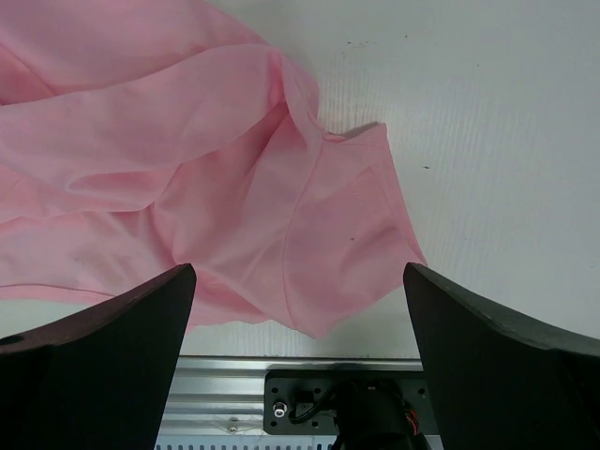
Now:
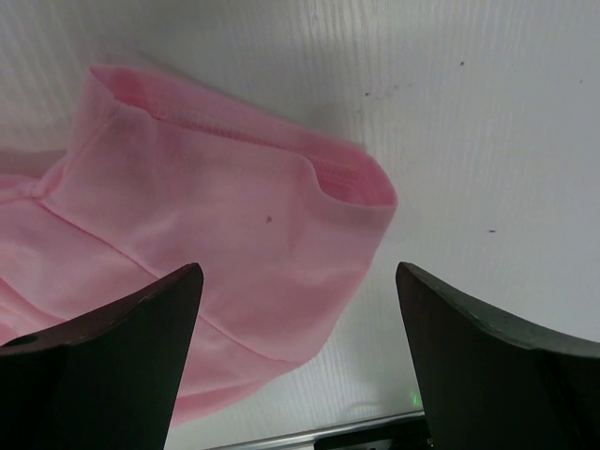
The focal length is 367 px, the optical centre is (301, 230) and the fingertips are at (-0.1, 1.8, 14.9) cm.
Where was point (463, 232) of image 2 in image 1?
[406, 163]
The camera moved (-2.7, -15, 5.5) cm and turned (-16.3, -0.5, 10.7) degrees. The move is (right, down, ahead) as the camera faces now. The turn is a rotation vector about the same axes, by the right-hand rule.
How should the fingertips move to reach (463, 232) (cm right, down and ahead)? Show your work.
In image 1: (406, 163)
Lens distortion: small
Corrected for the turn = (406, 163) rotated by (16.3, 0.5, -10.7) degrees = (395, 24)
Parallax in y = 24 - 232 = -208 px
Pixels from centre = 24 - 230 = -206 px
Depth = (focal length * move down - pixels from centre * move ahead) / parallax = (367 * (-15) - (-206) * 5.5) / (-208) = (-5505 - (-1133)) / (-208) = -4372 / (-208) = 21.0 cm
Right of the camera ~ 9.4 cm
Down from the camera ~ 0.2 cm
From the fingertips = (right, down, depth) - fingertips = (9.4, 0.2, 21.0) - (-0.1, 1.8, 14.9) = (9.5, -1.6, 6.1) cm
Between the fingers? no
